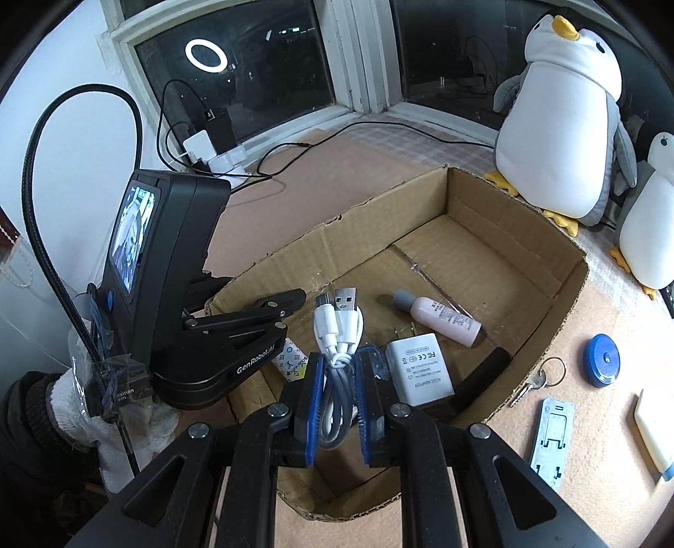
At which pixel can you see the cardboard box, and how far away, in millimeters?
(560, 295), 164 millimeters

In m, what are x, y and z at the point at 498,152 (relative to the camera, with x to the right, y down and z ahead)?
(0.216, -0.189, 0.264)

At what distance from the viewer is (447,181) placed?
23.3cm

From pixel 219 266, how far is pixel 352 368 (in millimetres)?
237

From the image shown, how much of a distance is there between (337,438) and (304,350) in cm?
10.6

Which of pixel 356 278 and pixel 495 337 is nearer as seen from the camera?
pixel 495 337

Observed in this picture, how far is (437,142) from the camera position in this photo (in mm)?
374

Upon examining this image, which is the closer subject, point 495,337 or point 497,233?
point 495,337

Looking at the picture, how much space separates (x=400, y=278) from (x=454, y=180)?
0.391 feet

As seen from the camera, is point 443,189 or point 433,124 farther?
point 433,124

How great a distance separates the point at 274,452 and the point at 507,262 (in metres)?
0.25

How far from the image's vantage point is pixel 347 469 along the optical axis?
146mm

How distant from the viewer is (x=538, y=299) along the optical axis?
0.18 metres

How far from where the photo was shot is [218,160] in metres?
0.35

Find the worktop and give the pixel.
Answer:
(598, 422)

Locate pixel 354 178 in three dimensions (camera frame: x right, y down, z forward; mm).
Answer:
(23, -156, 333)

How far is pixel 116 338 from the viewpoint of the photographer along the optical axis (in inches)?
3.26

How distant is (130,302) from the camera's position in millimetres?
76

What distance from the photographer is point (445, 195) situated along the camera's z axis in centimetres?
24.4
